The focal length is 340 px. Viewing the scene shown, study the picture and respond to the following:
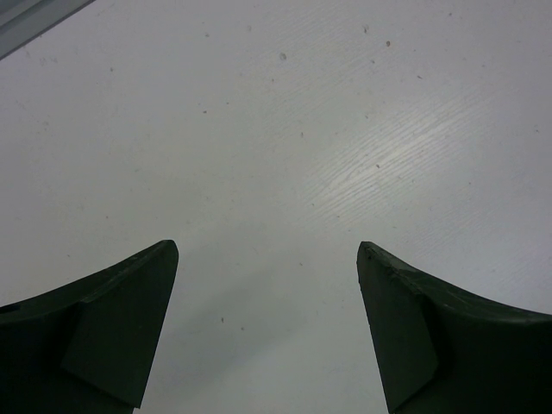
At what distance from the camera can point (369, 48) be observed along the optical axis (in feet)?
1.122

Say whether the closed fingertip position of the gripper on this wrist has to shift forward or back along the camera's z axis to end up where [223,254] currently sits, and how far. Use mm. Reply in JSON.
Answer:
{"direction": "forward", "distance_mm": 189}

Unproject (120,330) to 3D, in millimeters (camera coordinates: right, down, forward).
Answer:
(-47, 35, 100)

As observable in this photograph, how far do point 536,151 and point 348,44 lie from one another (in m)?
0.217

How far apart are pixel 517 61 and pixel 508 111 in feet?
0.171

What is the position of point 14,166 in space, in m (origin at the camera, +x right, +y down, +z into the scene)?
(-0.275, -0.048, 0.347)

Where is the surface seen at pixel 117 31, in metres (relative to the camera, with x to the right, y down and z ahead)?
(-0.168, -0.189, 0.349)

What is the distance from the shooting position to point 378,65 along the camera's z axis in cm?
34.1

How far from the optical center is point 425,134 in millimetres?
337

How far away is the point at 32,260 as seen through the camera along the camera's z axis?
0.344 m

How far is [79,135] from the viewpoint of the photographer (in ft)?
1.137

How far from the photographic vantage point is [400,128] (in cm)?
33.8

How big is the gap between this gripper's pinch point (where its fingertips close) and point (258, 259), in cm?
19.1

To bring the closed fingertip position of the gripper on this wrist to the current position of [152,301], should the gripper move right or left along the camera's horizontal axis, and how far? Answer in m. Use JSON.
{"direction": "left", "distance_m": 0.041}

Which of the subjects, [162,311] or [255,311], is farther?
[255,311]

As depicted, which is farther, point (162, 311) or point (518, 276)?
point (518, 276)

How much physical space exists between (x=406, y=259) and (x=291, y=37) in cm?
25.3

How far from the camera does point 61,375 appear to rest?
0.240 ft

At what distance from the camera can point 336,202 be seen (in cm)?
33.8

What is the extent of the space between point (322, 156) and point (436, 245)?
0.474 feet

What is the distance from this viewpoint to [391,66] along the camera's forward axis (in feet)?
1.118

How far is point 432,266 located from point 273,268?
0.517 feet

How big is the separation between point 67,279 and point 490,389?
382 mm

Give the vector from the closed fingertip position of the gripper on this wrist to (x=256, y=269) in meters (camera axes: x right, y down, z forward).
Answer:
(-0.016, 0.041, 0.188)

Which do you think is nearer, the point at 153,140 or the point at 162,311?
the point at 162,311
